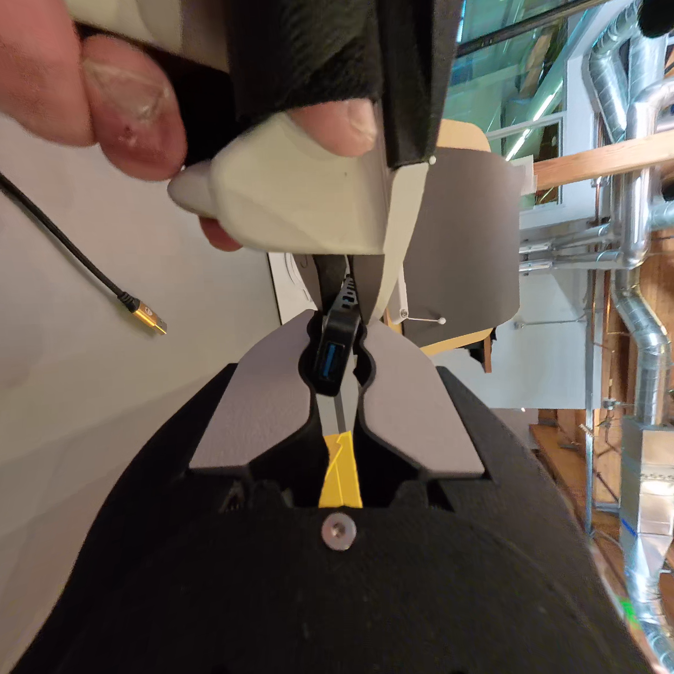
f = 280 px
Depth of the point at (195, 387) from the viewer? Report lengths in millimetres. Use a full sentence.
The camera sees the point at (195, 387) at a depth of 267 mm.
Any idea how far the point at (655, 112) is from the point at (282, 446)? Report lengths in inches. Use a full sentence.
A straight line from the point at (655, 112) to the point at (282, 446) would be 143 in long.
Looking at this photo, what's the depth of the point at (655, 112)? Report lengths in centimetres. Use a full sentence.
The estimated depth of the point at (655, 112) from the camera is 215 cm.
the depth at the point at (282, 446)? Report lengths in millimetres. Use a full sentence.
In this image, the depth of the point at (282, 446) is roughly 67 mm.
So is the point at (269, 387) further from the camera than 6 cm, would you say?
yes
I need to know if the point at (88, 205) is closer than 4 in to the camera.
no
